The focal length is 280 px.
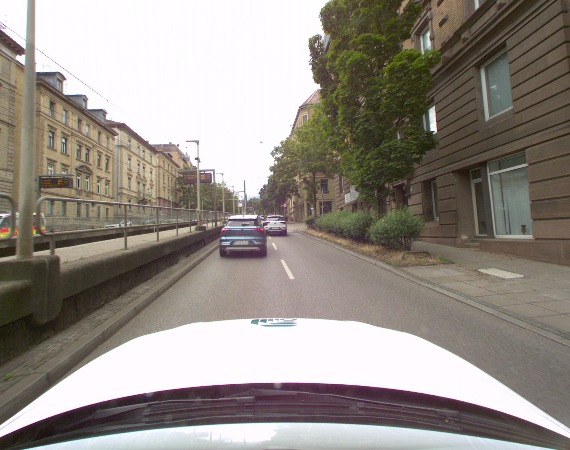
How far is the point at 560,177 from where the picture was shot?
7.10m

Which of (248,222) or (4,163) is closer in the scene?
(248,222)

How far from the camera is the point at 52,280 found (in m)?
3.16

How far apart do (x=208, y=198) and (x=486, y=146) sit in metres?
69.1

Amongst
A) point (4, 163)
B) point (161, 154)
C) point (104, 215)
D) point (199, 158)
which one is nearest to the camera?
point (199, 158)

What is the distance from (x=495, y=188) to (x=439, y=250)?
102 inches

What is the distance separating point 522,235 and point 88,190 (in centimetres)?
4094

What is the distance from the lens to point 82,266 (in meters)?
3.70

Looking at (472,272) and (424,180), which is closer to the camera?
(472,272)

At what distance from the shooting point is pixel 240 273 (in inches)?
299

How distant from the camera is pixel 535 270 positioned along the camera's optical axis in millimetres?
6893

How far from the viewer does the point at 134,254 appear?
531 cm

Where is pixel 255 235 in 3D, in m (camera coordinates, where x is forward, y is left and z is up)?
(9.75, 1.06, -0.35)

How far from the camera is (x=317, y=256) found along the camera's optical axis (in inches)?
410

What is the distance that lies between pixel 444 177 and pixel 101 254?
11.5 meters

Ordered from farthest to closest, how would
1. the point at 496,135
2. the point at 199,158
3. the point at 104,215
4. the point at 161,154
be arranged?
the point at 161,154 → the point at 104,215 → the point at 199,158 → the point at 496,135

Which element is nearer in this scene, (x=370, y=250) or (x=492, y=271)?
(x=492, y=271)

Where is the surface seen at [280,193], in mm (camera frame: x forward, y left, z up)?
(42987, 932, 4809)

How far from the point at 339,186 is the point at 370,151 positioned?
50.8ft

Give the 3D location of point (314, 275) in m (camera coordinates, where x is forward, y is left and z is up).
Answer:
(7.34, -0.72, -1.26)

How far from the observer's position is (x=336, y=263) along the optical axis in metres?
9.00

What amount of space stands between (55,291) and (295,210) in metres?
52.6

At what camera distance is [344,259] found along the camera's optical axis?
10.1m
